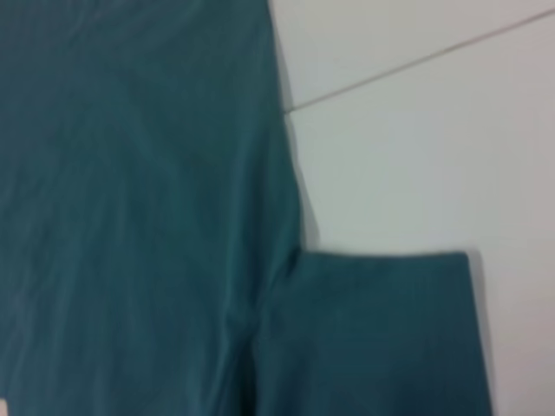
### distance from camera to the sleeve at [374, 339], in cm? Just the number.
22.8

### Which is more close to camera, the point at [252, 308] or the point at [468, 363]?
point at [468, 363]

### Please report the distance between the lens and the point at [120, 374]. (Unit: cm) Just the number.
26.8

### How much greater is the camera distance to the point at [66, 105] than to the point at [462, 22], in cm? Just the number.
10.8

### how far between the sleeve at [374, 339] and the point at [270, 225]
(Unit: cm) Just the number.
8.2

